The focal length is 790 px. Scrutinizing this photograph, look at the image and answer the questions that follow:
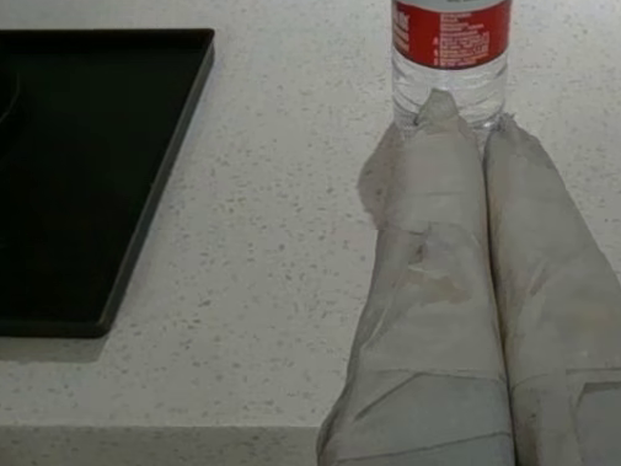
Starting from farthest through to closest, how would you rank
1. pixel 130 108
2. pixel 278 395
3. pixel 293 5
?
pixel 293 5 > pixel 130 108 > pixel 278 395

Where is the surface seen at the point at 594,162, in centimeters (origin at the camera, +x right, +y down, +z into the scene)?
(15.6, -3.8, 41.3)

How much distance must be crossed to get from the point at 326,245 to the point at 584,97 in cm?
18.6

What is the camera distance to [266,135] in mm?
462

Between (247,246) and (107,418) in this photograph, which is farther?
(247,246)

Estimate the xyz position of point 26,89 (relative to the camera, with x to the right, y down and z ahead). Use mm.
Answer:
(-173, -90, 512)

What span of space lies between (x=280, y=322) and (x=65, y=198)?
0.478ft

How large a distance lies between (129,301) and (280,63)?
200 mm

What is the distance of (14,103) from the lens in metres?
0.49

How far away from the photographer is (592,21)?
509 millimetres

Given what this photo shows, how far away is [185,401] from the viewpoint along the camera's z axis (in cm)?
34.4

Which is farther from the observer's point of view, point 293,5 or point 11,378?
point 293,5

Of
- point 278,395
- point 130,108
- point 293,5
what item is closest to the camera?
point 278,395

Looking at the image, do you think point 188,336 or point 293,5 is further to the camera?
point 293,5

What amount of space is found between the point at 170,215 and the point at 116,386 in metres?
0.10

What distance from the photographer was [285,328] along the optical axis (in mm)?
363

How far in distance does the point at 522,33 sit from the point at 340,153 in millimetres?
164

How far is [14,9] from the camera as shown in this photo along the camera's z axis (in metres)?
0.60

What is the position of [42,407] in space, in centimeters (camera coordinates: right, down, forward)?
(-11.0, 7.3, 35.2)

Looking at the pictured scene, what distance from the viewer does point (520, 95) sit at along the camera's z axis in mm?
461

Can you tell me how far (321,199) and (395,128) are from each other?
0.231 ft

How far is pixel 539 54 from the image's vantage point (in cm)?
48.8

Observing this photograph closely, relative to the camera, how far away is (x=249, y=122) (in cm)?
47.3
